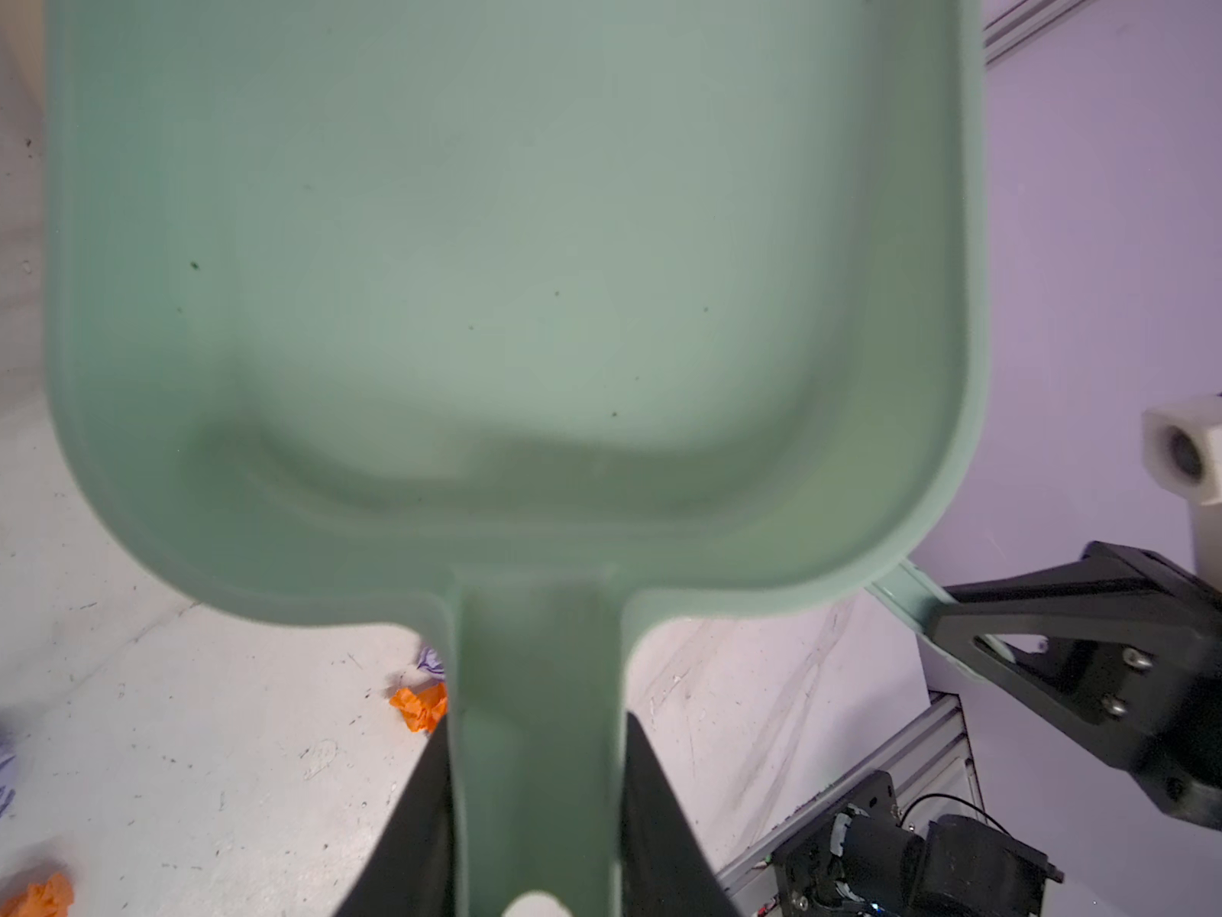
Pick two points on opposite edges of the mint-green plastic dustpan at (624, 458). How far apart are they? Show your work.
Real size ≈ 12.9 cm
Opposite edges: (68, 458), (966, 458)
Apparent size = 966 - 68 = 898 px
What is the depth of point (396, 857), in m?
0.065
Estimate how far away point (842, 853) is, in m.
0.468
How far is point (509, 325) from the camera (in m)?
0.098
